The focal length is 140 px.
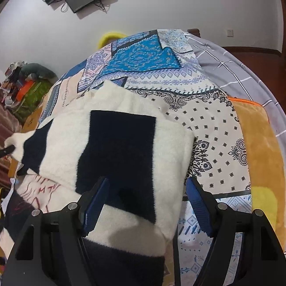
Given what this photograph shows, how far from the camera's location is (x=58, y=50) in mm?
1061

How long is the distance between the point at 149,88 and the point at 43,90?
172.4cm

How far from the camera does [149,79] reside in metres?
0.311

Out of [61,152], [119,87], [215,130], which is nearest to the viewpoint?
[61,152]

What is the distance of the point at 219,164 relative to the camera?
0.189m

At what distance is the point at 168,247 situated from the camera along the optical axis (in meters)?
0.135

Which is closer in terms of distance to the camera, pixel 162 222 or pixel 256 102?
pixel 162 222

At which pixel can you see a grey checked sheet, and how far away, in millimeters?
[238,66], 273 millimeters

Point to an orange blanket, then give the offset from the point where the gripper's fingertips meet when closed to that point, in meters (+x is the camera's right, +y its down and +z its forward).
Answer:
[260, 154], offset (0.192, -0.022, 0.035)

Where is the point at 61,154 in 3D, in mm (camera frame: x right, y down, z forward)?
(-126, 17, 182)

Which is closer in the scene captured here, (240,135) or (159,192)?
(159,192)

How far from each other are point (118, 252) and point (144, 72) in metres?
0.382

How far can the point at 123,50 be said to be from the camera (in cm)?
47.6

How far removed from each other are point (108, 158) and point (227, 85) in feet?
1.074

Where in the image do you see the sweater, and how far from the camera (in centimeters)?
(115, 154), 17.3 centimeters

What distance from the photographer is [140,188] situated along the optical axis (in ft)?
0.497

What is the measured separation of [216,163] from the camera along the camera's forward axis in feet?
0.630

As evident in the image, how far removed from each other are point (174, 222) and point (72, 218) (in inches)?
4.73

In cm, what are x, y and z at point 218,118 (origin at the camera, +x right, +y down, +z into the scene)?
(13.5, -4.4, 21.3)

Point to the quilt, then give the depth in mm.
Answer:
(212, 122), 215 mm

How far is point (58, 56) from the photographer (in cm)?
112.9
